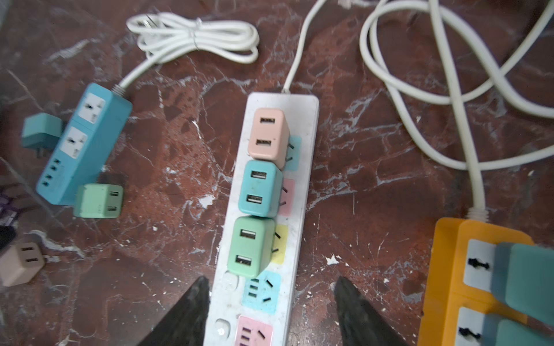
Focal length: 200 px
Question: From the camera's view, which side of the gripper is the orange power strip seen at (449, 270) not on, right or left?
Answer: Left

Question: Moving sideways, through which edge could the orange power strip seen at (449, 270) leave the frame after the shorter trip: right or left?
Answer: Right

